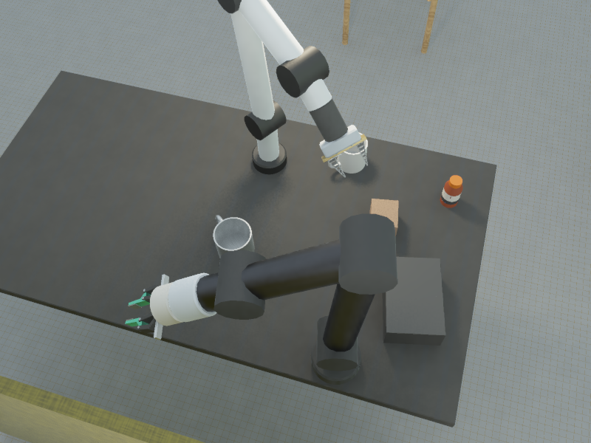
1. please estimate depth for the mug at <233, 235>
The camera depth at the mug at <233, 235> is 4.7 feet.
2. What depth would a depth sensor at the camera report for the bottle at <451, 192>?
The bottle at <451, 192> appears at a camera distance of 4.6 feet.
3. How far is pixel <507, 309> from me, looking through this camera?
In camera coordinates, pixel <507, 309> has a depth of 6.9 feet.
4. Compute the depth of the box at <415, 303> in camera coordinates.
In this image, the depth of the box at <415, 303> is roughly 4.1 feet.
5. depth of pixel <397, 142>
The estimated depth of pixel <397, 142> from the camera is 8.2 feet.
6. Quick check: how far is the box at <415, 303> from the bottle at <451, 192>?
Taking depth into account, the box at <415, 303> and the bottle at <451, 192> are 1.0 feet apart.
7. In this picture, how far from the camera is pixel <385, 53>?
The camera is separated from pixel <385, 53> by 9.1 feet.
